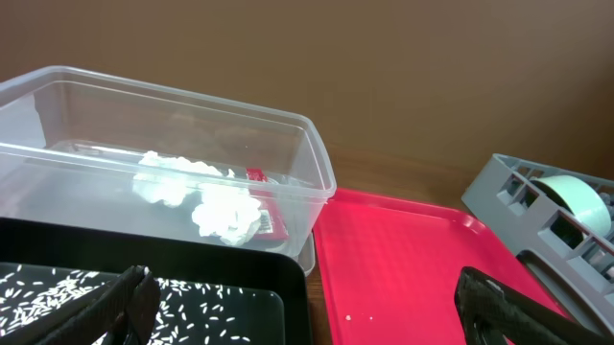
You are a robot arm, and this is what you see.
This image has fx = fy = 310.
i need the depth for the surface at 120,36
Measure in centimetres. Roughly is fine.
49 cm.
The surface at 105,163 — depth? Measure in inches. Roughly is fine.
9 in.
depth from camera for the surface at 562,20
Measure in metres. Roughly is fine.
0.59 m.
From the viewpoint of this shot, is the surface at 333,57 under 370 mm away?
No.
